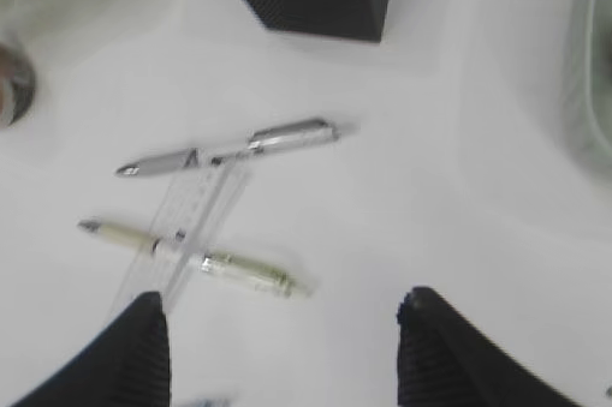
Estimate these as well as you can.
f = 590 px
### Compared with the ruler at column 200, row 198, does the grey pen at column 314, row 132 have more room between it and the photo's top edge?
No

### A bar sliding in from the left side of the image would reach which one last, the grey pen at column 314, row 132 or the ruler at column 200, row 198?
The grey pen

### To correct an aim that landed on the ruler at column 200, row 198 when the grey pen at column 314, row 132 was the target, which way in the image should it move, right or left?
Right

